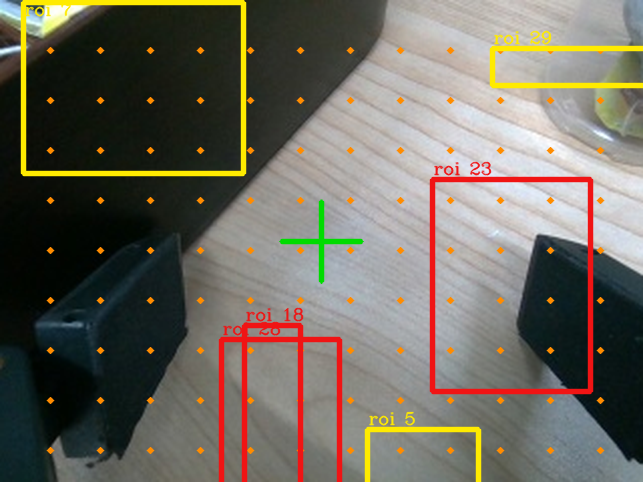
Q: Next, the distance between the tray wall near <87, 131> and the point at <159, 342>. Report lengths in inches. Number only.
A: 1.4
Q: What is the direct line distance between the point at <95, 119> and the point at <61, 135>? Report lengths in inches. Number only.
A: 0.2
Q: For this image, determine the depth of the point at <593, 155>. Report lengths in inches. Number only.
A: 5.0
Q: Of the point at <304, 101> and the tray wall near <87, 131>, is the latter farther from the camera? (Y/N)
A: N.
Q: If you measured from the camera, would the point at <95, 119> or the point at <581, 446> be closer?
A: point at <95, 119>
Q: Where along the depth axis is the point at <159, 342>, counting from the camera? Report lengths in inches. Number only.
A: 2.8
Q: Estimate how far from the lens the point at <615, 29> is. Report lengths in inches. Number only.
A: 6.0
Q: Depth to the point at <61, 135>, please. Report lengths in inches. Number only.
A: 2.4
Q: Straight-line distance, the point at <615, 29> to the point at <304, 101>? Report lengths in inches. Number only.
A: 4.5
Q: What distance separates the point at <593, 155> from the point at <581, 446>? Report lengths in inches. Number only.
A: 3.1
